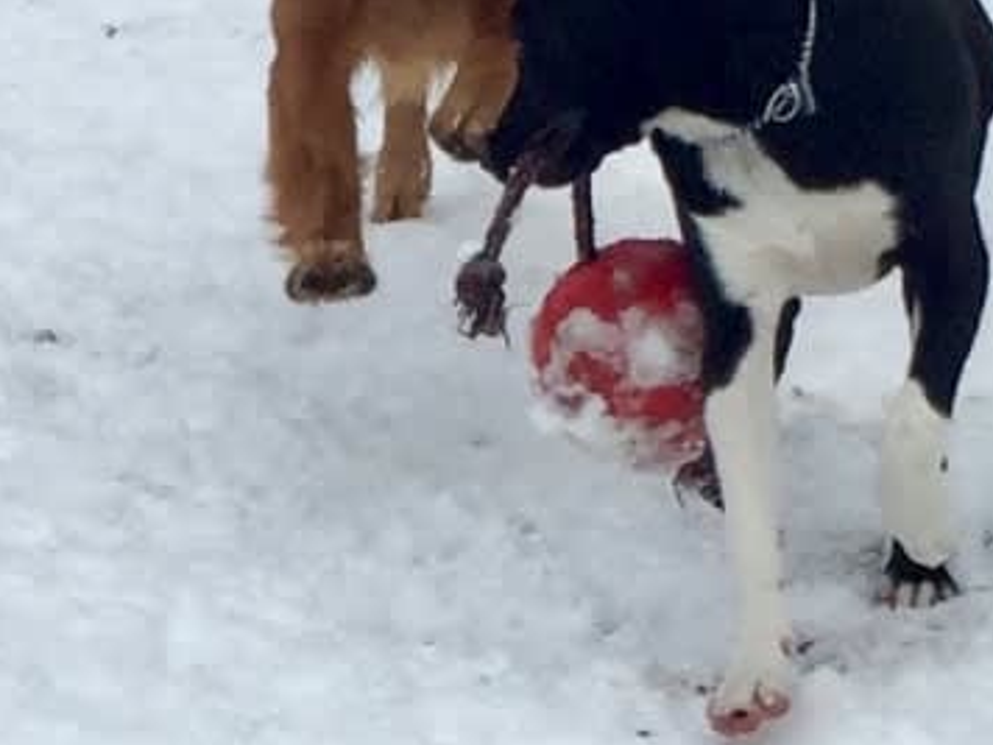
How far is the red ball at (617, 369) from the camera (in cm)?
441.4
